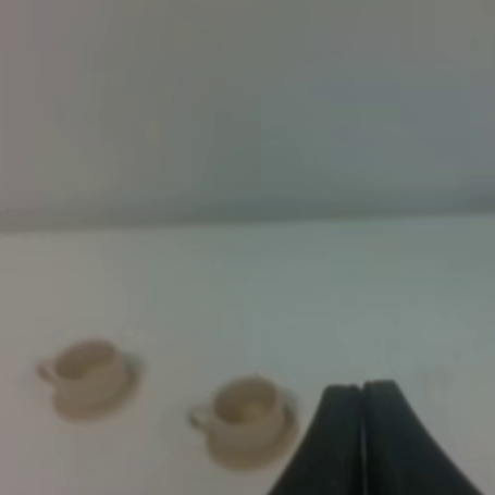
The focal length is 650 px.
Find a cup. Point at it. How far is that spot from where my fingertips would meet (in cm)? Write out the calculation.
Where the fingertips would meet: pixel (354, 414), depth ≈ 12.0 cm
Cup: pixel (245, 413), depth ≈ 48.8 cm
Forward = object depth - fingertip depth = 48.8 - 12.0 = 36.8 cm
Right of the fingertips ≈ -6.6 cm
Down from the fingertips ≈ 9.3 cm
Distance = sqrt(forward^2 + right^2 + down^2) = sqrt(36.8^2 + (-6.6)^2 + 9.3^2) = 38.5 cm
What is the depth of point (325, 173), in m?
0.757
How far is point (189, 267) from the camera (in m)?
0.679
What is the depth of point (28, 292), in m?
0.663
